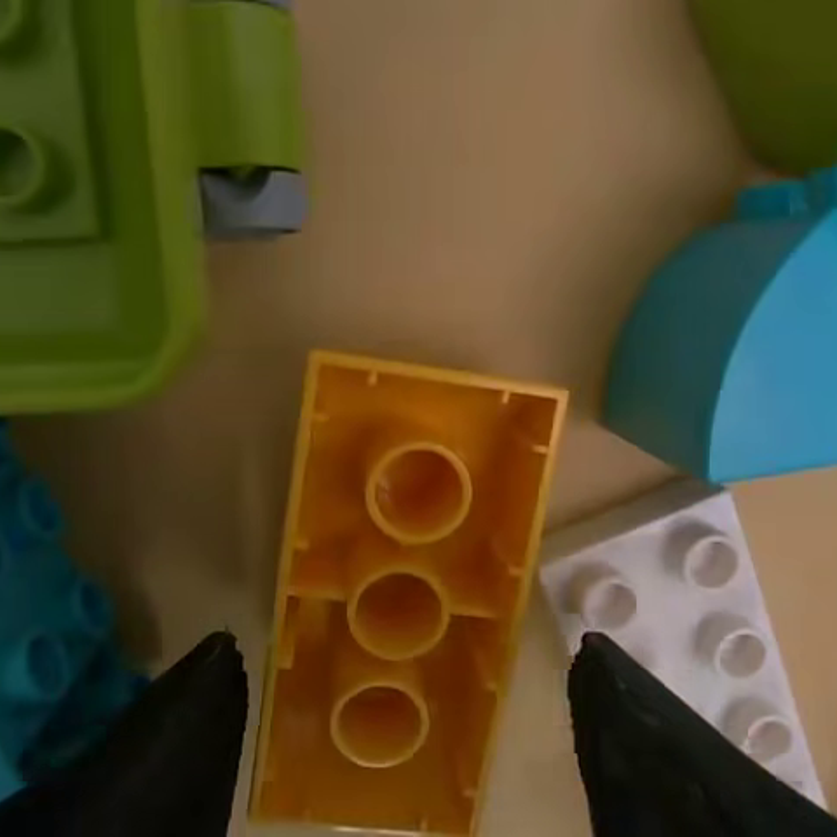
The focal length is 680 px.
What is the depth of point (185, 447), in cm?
10.4
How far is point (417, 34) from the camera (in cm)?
9.3
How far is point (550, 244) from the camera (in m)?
0.10
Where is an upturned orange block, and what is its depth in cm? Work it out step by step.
Position in the image: (400, 614)
Edge pixels: (279, 583), (519, 618)
Size in pixels = sqrt((519 - 279)^2 + (618 - 583)^2) = 243 px
True size: about 2.9 cm
Distance = focal length * true size / size in pixels = 680 * 2.9 / 243 = 8.1 cm
